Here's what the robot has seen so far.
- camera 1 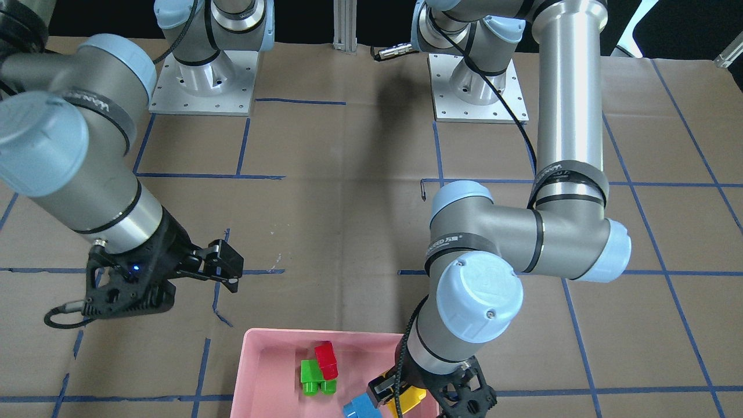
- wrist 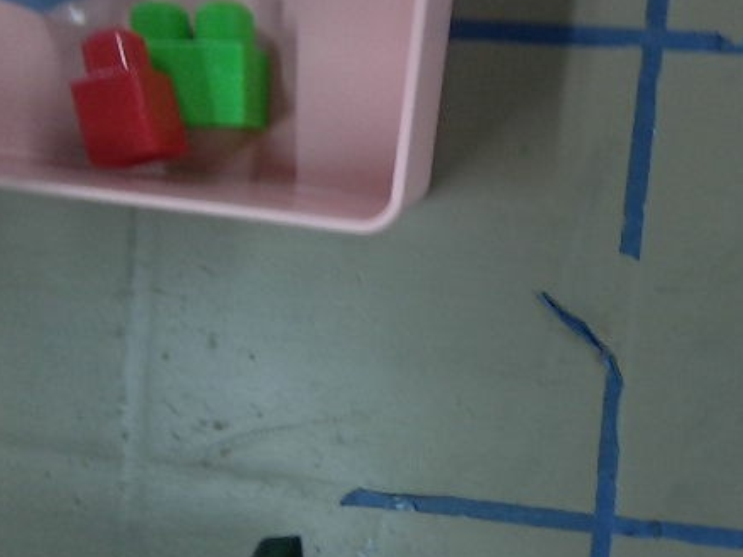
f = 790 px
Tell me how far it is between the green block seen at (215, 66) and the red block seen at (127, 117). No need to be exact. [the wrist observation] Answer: About 46 mm.
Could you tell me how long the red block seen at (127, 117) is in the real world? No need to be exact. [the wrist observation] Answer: About 60 mm.
